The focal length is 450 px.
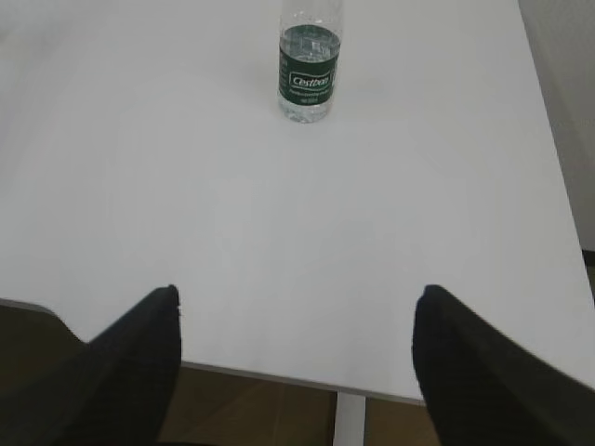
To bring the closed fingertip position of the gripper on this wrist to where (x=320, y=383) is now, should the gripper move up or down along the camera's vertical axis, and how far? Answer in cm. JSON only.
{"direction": "down", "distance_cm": 10.6}

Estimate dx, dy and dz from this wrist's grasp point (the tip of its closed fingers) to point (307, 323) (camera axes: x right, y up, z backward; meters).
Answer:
(0.007, -0.068, -0.243)

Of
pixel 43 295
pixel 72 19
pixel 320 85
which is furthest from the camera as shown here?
pixel 72 19

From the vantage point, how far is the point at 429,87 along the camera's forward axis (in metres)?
0.54

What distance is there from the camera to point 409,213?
1.417 feet

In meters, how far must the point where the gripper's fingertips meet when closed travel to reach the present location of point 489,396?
0.06

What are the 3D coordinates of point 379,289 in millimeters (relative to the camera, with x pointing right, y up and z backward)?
(68, -70, -384)

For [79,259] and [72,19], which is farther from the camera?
[72,19]

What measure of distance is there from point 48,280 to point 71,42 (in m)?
0.32

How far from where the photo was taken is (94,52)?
54.1 centimetres

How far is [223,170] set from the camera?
44.9 centimetres

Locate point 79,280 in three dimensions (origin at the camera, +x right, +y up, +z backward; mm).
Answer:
(-180, -60, -375)

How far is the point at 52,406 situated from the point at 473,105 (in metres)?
0.53

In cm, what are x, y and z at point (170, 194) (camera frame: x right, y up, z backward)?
(-12.1, 1.1, -42.9)

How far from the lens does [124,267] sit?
0.38m

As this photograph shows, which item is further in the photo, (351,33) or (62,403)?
(351,33)

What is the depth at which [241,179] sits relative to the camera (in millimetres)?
445

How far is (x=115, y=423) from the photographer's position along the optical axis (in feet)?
0.27

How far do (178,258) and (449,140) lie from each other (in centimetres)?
30.4

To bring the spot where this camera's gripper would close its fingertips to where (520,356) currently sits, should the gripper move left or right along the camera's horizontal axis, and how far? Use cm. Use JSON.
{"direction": "right", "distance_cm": 4.1}

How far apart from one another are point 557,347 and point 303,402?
79.6cm

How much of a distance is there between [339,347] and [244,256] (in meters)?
0.11

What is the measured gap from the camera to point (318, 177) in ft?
1.48

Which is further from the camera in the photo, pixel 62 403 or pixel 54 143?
pixel 54 143

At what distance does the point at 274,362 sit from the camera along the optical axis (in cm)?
34.5

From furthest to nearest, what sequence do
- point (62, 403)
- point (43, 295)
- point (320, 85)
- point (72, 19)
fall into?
point (72, 19) > point (320, 85) > point (43, 295) > point (62, 403)
